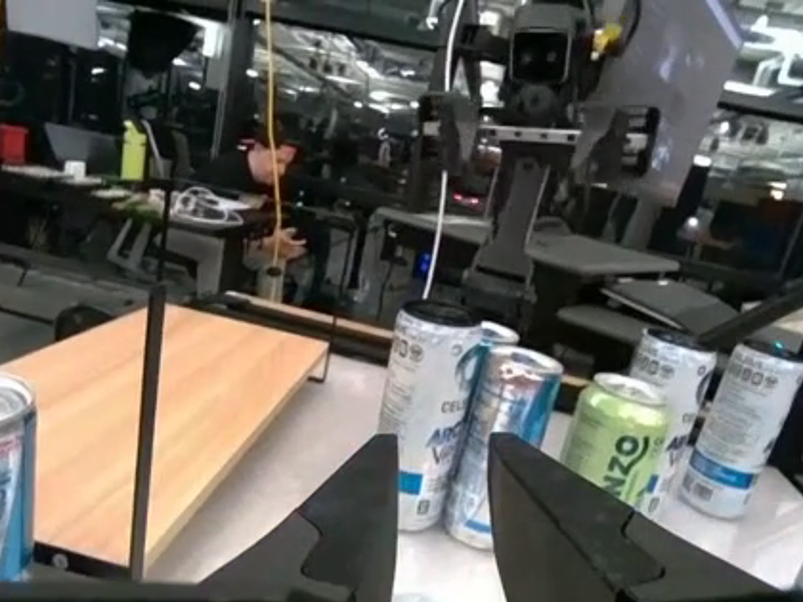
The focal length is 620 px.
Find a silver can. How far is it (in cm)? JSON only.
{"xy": [438, 335], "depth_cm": 38.1}
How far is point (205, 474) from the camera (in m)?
0.364
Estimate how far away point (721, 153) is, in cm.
331.2
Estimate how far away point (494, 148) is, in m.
0.500
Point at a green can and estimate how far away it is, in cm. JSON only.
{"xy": [620, 423], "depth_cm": 42.9}
